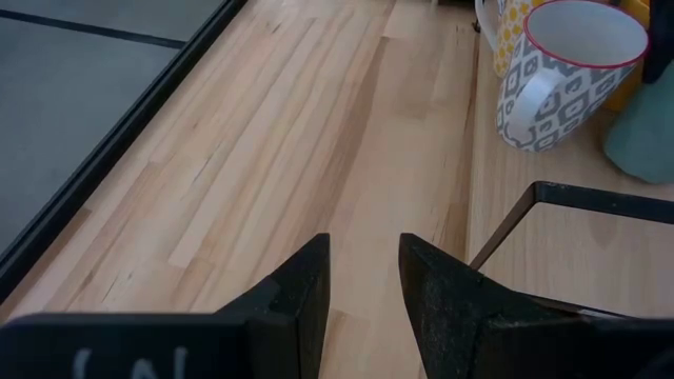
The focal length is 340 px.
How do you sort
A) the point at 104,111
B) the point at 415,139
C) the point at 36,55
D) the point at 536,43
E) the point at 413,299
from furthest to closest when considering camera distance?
the point at 36,55, the point at 104,111, the point at 415,139, the point at 536,43, the point at 413,299

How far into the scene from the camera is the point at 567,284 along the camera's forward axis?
0.258m

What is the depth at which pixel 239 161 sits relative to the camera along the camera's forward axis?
15.62 inches

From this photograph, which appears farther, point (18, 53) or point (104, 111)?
point (18, 53)

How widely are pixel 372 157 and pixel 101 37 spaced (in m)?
2.080

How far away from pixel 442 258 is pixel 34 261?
0.430 metres

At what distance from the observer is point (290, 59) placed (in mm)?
490

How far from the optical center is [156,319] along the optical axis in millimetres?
35

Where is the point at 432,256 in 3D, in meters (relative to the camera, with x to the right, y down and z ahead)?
(0.024, 0.016, 0.086)

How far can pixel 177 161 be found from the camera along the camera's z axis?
40.2 cm

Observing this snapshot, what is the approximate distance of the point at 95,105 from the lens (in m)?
1.517

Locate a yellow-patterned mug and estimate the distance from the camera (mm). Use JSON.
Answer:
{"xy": [506, 21], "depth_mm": 337}

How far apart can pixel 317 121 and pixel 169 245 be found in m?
0.218

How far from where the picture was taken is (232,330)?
0.114ft

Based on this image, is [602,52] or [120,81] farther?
[120,81]

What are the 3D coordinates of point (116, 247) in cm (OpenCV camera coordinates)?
(-22.9, 5.7, 34.7)

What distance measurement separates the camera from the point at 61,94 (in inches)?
62.08

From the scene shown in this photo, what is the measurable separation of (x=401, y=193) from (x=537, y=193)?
21.2 cm
